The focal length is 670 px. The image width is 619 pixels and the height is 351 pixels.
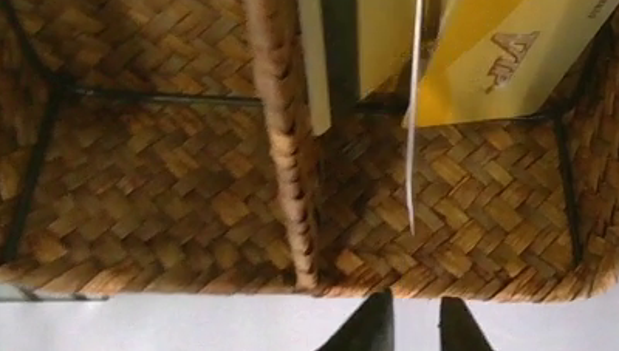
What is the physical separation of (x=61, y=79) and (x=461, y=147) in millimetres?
142

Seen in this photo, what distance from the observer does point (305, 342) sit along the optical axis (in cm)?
40.1

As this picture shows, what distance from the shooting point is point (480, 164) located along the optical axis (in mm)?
235

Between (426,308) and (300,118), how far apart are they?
27.4cm

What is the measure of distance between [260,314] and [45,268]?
0.698ft

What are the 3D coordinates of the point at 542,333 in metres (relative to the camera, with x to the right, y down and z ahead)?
(0.138, 0.094, 0.378)

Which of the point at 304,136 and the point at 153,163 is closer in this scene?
the point at 304,136

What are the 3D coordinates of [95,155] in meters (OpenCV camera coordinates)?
(-0.070, -0.006, 0.244)

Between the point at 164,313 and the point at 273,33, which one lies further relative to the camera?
the point at 164,313

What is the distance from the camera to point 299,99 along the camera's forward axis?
0.475ft

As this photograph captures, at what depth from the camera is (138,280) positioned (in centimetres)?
21.6

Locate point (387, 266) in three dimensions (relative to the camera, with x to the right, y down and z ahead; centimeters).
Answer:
(2.5, 2.9, 21.5)

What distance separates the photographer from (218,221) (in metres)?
0.229

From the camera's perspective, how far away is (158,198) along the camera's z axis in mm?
235

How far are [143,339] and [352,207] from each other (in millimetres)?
238

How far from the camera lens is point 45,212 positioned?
23.0 cm

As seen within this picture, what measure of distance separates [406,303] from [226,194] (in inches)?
7.76

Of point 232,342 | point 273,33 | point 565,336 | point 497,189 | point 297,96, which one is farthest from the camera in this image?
point 232,342

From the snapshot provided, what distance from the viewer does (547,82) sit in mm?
222

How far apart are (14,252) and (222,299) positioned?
21.8cm

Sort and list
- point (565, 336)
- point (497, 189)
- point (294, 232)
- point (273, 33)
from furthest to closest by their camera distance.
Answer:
point (565, 336) > point (497, 189) > point (294, 232) > point (273, 33)

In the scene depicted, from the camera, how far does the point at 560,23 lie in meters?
0.193

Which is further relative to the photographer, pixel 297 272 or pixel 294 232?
pixel 297 272
